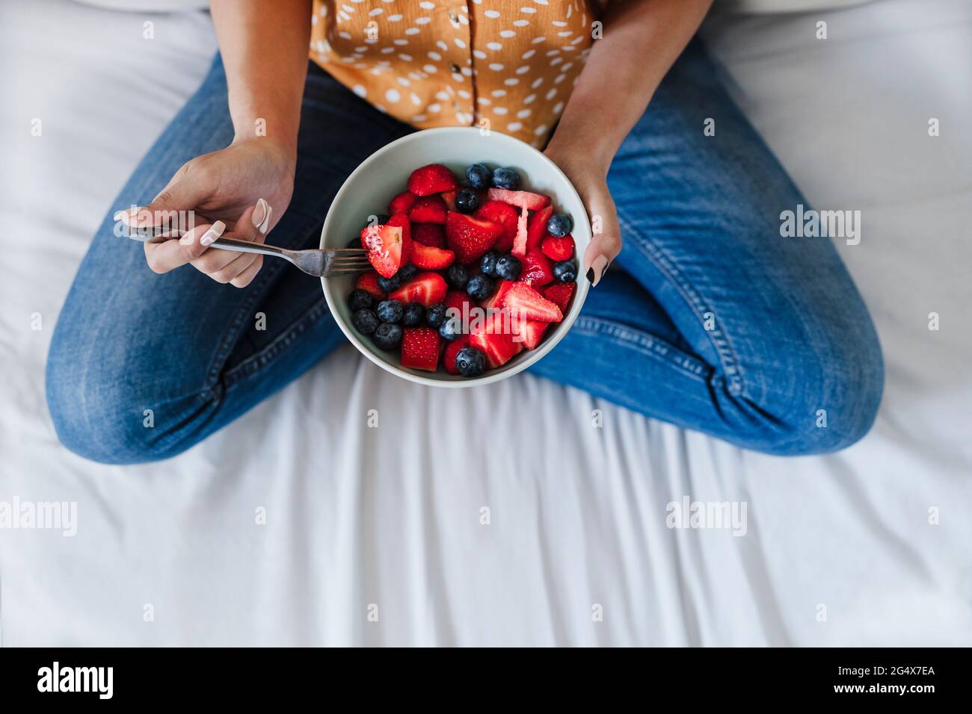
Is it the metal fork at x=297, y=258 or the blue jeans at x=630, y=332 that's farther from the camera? the blue jeans
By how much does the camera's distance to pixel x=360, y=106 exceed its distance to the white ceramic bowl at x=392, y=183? 0.163m
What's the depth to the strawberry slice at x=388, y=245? 0.654m
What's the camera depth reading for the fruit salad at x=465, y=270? 0.685m
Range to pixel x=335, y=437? 0.854m
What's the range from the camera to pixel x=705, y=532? 0.830m
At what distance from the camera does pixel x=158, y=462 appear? 0.832m
